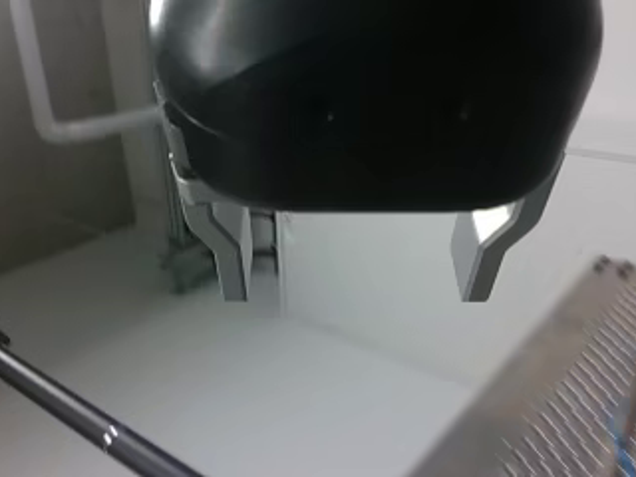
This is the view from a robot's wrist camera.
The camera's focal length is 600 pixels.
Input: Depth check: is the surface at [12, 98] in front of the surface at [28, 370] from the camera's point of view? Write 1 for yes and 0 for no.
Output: 0
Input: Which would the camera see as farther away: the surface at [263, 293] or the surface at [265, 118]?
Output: surface at [263, 293]
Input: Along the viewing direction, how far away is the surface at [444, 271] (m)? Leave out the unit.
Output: 1.54
